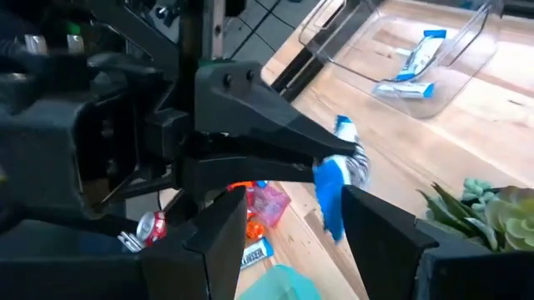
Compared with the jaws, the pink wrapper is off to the left.
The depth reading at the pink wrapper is 0.493 m.
